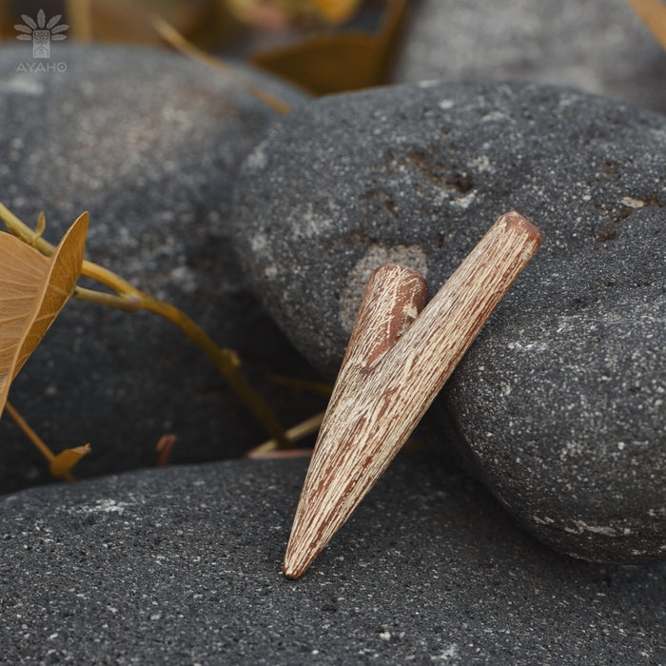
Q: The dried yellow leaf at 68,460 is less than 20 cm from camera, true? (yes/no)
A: no
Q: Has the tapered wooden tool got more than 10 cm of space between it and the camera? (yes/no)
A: yes
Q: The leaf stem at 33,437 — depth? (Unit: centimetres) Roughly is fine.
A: 26 cm
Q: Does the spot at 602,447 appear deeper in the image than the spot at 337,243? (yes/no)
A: no
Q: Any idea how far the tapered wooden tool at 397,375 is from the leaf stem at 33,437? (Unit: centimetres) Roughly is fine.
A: 9 cm
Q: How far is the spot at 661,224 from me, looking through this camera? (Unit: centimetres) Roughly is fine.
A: 24 cm
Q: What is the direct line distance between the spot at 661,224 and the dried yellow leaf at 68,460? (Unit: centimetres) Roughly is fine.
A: 14 cm
